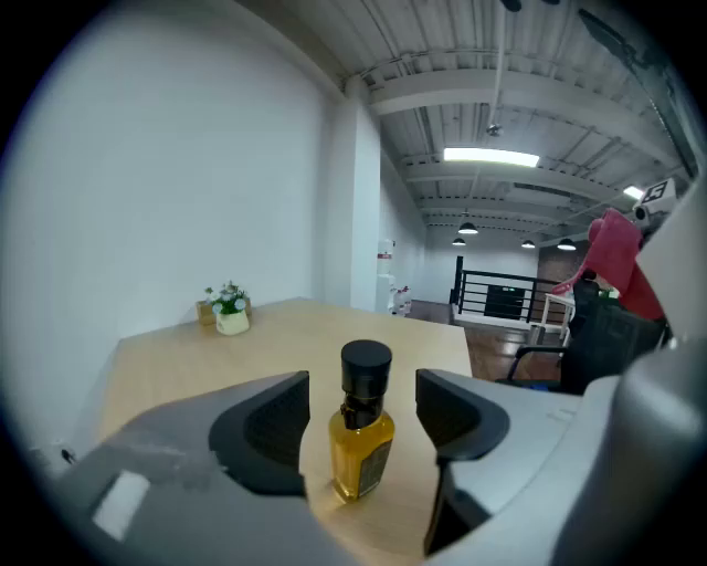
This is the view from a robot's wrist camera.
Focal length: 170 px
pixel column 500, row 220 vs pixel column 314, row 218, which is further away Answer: Pixel column 500, row 220.
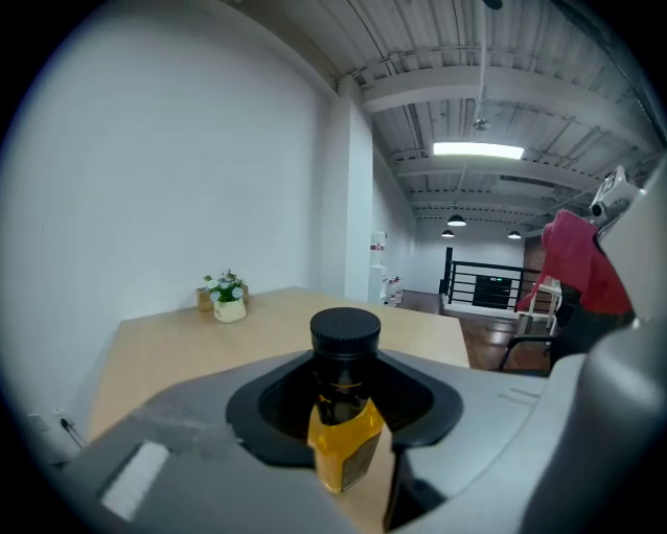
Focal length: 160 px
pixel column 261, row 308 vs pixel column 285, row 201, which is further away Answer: Pixel column 285, row 201.
